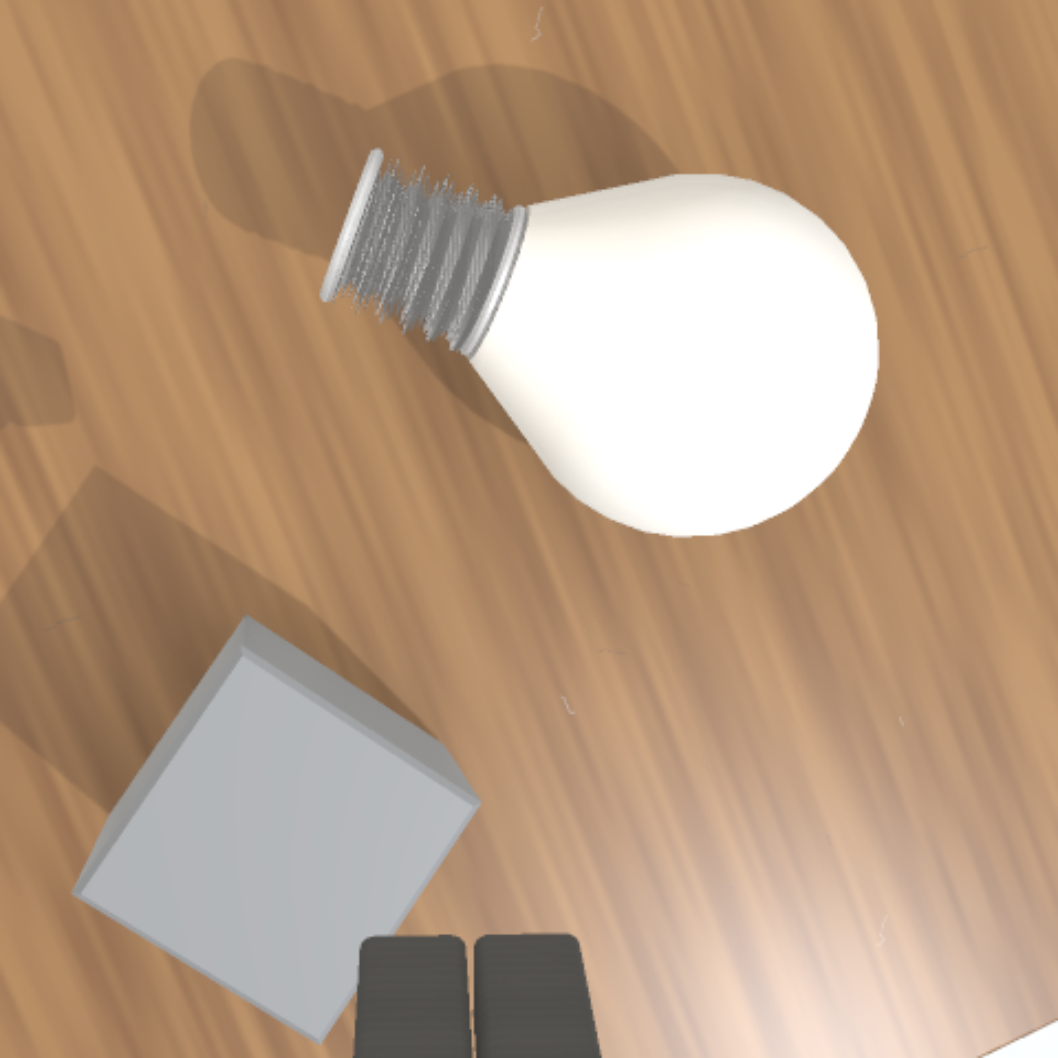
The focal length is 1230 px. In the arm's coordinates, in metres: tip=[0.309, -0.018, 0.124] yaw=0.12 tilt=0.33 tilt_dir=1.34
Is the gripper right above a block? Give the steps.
Block: at (278, 829)
Spot straight below the gripper: (404, 817)
Gap right in the image ≈ -0.018 m
Gap up in the image ≈ -0.001 m
Image right, in the arm's axes = (cos(yaw), sin(yaw)) = (cos(0.12), sin(0.12)) = (0.993, 0.120)
Image up, in the arm's axes = (-sin(yaw), cos(yaw)) = (-0.120, 0.993)
Move = gap right × image right + gap up × image up = -0.018 × (0.993, 0.120) + (-0.001) × (-0.120, 0.993) = (-0.018, -0.003) m
Goal = tip + move = (0.309, -0.018) + (-0.018, -0.003) = (0.291, -0.021) m
Distance to move = √((-0.018)² + (-0.003)²) = 0.018 m
Lined up (within 0.02 m)? 0.018 < 0.02, so yes
